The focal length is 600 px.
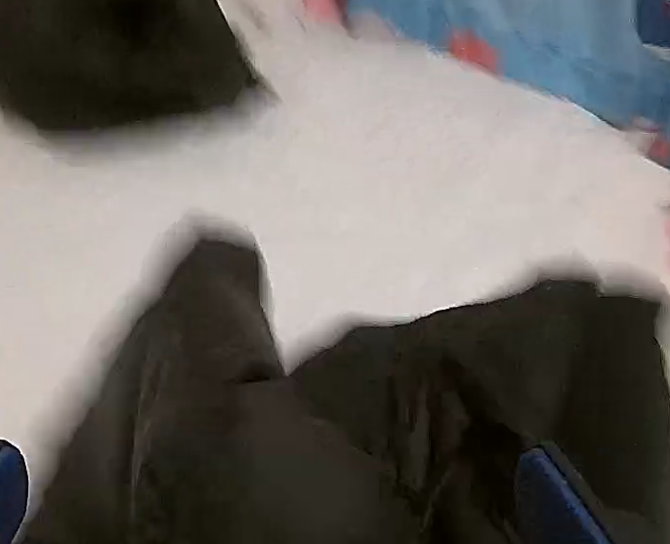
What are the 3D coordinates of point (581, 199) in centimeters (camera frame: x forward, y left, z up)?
(79.2, -34.5, 9.9)

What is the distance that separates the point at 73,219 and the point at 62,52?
22.0cm

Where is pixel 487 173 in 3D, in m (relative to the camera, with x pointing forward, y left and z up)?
(0.812, -0.212, 0.135)

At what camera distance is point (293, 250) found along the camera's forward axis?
0.66m

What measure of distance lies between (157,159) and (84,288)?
25.8cm

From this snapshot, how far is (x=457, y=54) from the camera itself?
3.382ft

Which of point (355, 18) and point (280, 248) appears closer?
point (280, 248)

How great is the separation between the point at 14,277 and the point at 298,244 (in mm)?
304

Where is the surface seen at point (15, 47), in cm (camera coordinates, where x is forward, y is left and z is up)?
(63.5, 38.7, 28.0)

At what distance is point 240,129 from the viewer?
2.674ft

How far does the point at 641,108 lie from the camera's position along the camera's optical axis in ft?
3.22

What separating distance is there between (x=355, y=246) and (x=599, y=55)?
0.64 metres

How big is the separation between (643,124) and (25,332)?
40.85 inches

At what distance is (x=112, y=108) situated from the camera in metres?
0.66

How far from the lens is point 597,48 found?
94.8 centimetres

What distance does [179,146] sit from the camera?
2.534 ft

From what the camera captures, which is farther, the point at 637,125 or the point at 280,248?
the point at 637,125

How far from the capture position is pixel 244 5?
99.5cm

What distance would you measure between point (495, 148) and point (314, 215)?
1.055ft

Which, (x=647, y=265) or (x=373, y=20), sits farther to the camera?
(x=373, y=20)

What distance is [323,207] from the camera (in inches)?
28.22
